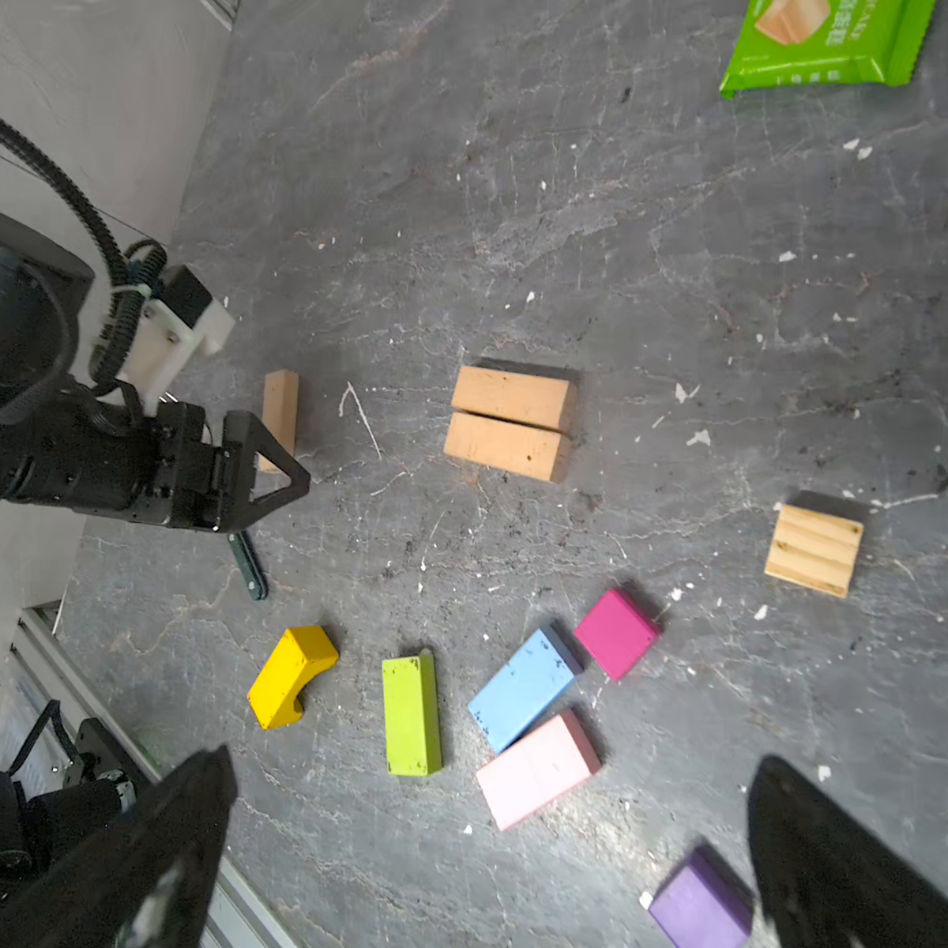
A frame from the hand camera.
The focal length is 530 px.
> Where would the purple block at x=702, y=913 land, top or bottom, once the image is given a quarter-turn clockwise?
Bottom.
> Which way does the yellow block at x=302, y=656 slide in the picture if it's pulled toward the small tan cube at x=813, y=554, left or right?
Right.
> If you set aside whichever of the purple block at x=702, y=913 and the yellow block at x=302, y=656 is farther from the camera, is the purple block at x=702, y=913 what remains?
Yes.
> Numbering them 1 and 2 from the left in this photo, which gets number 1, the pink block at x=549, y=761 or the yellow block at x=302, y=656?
The yellow block.
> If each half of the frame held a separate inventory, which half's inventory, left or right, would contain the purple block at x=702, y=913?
Right.
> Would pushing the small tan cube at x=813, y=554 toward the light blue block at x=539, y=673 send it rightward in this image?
No.
